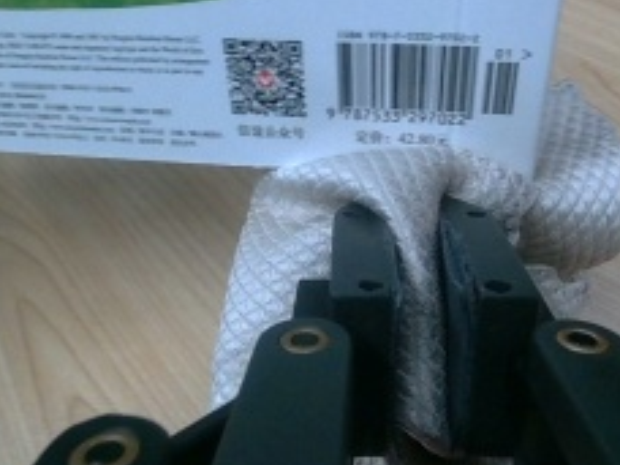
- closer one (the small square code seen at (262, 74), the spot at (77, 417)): the small square code seen at (262, 74)
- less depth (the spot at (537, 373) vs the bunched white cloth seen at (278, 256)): the spot at (537, 373)
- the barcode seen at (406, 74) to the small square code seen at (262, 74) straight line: 2.6 cm
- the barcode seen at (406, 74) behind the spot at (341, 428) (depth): 4.2 cm
